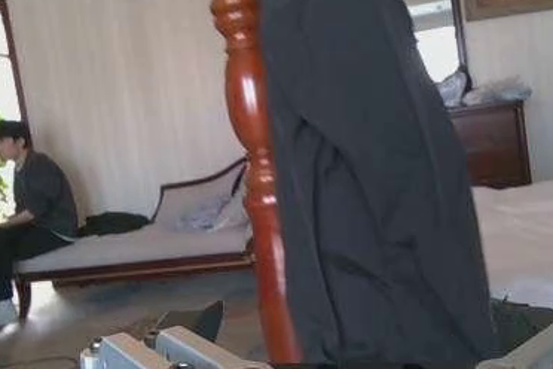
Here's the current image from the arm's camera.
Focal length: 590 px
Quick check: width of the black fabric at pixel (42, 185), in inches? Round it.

Roughly 17 inches

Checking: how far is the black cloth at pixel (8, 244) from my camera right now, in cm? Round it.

Roughly 343 centimeters

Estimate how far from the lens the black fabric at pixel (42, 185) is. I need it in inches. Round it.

Roughly 139 inches

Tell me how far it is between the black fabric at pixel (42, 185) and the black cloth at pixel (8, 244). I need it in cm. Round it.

Roughly 39 centimeters

